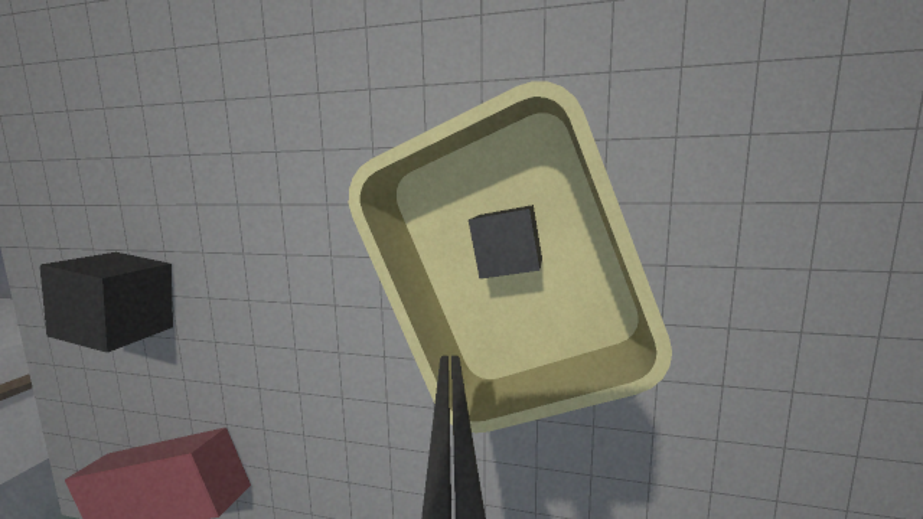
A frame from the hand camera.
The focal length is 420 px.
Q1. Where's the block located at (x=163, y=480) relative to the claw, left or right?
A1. left

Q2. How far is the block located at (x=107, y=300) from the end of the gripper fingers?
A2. 16.0 centimetres

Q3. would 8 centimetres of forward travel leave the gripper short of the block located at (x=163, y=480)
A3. no

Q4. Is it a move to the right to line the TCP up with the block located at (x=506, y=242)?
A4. yes

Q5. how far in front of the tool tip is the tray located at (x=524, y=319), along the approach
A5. 4.2 centimetres

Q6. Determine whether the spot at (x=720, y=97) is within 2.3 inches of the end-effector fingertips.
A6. no

